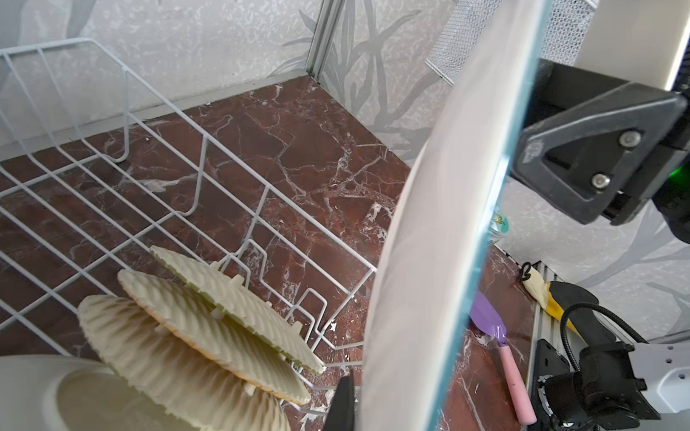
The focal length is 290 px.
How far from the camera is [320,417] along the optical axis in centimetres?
31.6

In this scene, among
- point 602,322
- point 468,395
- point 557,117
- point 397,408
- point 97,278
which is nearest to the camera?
point 397,408

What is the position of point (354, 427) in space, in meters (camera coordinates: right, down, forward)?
(0.003, 0.050, 0.070)

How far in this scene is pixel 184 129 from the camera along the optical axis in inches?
18.70

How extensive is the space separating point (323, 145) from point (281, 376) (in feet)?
1.488

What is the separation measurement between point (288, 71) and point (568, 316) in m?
0.803

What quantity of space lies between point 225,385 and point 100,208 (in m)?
0.296

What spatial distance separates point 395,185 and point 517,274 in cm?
33.2

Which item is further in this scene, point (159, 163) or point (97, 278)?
point (159, 163)

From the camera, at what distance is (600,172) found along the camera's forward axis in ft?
0.453

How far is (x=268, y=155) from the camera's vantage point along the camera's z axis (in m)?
0.513

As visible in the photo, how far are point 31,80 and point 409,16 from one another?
60.1 cm

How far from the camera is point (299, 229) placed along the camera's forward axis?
0.452 m

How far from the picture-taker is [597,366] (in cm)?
35.9

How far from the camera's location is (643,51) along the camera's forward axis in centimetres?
13.5

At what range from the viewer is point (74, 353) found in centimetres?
27.7

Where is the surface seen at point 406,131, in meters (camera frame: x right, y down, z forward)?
(0.157, -0.195, 0.718)

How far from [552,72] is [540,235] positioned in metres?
0.596

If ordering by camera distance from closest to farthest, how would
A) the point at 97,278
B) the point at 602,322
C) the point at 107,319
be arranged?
the point at 107,319, the point at 97,278, the point at 602,322

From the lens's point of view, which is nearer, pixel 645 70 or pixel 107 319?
pixel 645 70

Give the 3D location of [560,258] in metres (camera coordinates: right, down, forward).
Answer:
(0.514, 0.096, 0.639)

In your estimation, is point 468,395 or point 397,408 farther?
point 468,395

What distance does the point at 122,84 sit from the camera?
444 millimetres
